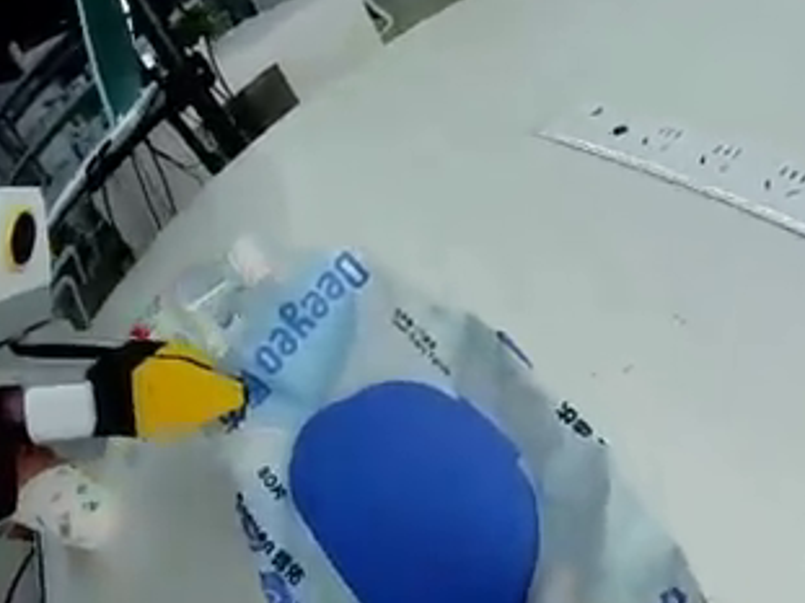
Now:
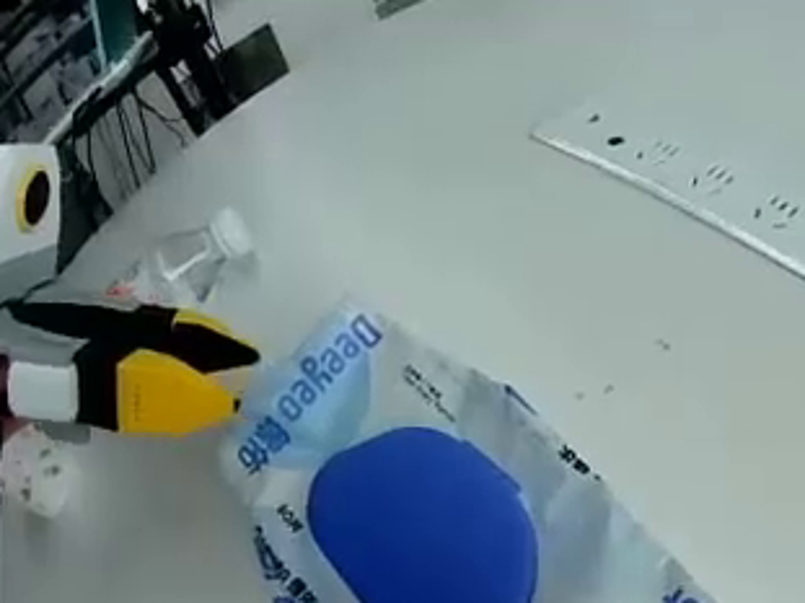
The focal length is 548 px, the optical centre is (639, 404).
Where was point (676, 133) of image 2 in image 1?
[679, 115]
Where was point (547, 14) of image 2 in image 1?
[545, 18]
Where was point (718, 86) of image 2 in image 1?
[718, 67]
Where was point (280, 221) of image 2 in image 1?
[298, 242]
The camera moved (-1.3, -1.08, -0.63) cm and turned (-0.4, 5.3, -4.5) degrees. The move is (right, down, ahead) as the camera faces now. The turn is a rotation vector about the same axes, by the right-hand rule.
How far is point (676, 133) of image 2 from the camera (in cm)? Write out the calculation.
Same point in image 1: (679, 115)
Lens distortion: too large to triangulate
Depth ≈ 31.8 cm
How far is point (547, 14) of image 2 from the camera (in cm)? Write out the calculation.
Same point in image 1: (545, 18)
Lens distortion: too large to triangulate
Depth ≈ 45.9 cm
